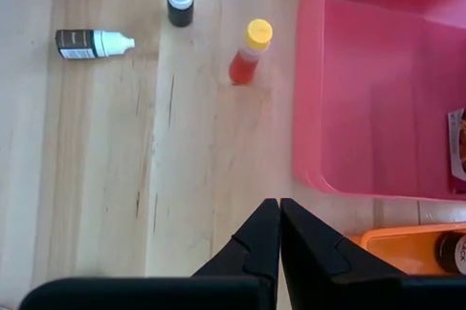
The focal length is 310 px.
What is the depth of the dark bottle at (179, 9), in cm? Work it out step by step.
Physical size ≈ 1.8 cm
Endpoints: (167, 9), (192, 9)
Apparent size = 192 − 167 = 25 px
Distance from the camera = focal length × physical size / apparent size = 310 × 1.8 / 25 = 22.3 cm
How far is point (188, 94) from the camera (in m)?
0.238
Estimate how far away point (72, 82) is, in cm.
22.0
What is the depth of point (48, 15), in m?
0.222
